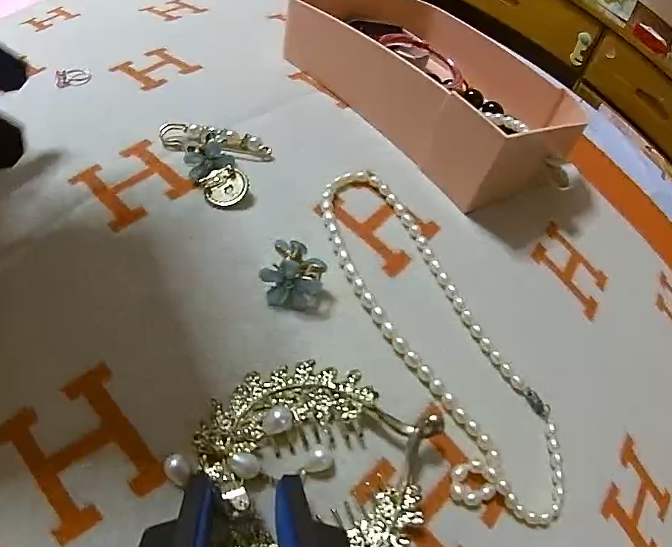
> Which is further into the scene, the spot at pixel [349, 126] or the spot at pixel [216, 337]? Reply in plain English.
The spot at pixel [349, 126], it's more distant.
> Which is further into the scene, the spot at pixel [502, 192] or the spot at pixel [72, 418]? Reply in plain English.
The spot at pixel [502, 192], it's more distant.
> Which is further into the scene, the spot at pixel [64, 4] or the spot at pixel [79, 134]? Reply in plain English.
The spot at pixel [64, 4], it's more distant.
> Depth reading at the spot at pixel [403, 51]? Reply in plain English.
Close to 28.2 centimetres.
